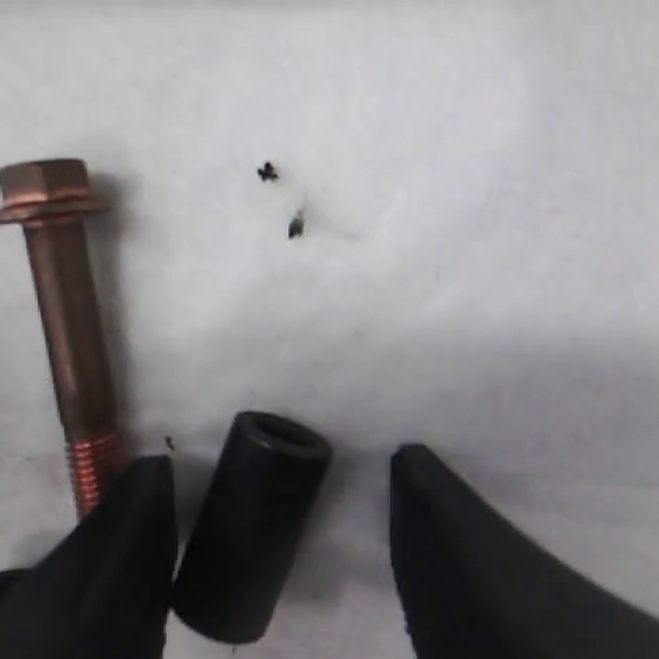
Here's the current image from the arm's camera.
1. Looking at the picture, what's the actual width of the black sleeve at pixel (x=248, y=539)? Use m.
0.018 metres
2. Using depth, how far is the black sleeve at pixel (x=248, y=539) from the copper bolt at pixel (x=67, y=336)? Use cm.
4.6 centimetres
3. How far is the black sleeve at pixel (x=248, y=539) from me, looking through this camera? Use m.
0.111 metres
